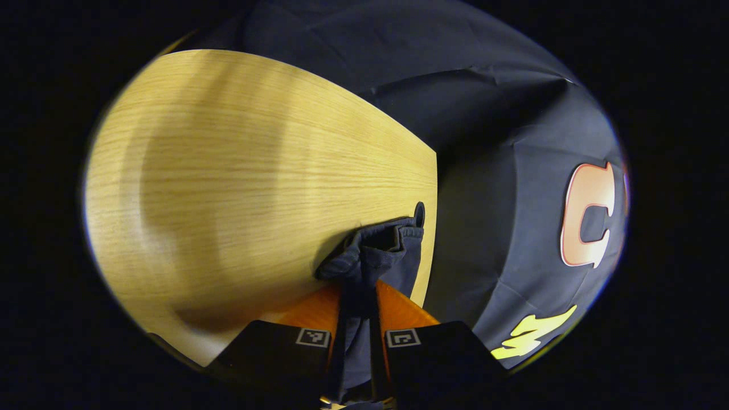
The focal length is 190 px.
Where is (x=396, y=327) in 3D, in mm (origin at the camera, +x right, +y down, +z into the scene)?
(16, 67, 71)

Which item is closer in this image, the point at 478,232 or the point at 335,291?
the point at 335,291

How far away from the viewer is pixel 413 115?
429mm

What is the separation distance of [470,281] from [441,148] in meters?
0.390

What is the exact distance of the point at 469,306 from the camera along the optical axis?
0.368 metres

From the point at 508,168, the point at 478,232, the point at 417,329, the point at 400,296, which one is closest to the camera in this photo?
the point at 417,329

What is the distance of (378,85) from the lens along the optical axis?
16.00 inches

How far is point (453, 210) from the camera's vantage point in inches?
15.92

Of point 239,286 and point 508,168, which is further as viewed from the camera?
point 508,168

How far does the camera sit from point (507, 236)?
0.316 metres

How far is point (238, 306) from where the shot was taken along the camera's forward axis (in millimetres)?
76

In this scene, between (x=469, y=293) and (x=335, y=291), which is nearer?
(x=335, y=291)

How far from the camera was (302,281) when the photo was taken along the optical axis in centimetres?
11.7

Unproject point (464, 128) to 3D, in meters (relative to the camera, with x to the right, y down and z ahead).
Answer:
(0.249, -0.223, 0.363)

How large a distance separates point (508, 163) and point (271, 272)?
455 mm

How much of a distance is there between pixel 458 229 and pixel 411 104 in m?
0.394

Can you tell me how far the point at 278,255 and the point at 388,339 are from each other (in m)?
0.085

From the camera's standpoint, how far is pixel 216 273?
0.071 metres

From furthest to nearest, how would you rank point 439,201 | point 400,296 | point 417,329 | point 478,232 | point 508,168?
point 439,201
point 478,232
point 508,168
point 400,296
point 417,329

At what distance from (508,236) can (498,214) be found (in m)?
0.064

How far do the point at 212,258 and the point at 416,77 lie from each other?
0.549 m

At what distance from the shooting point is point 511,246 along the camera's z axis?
30.9 centimetres

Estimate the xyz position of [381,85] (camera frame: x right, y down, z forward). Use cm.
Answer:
(4.9, -39.3, 40.2)
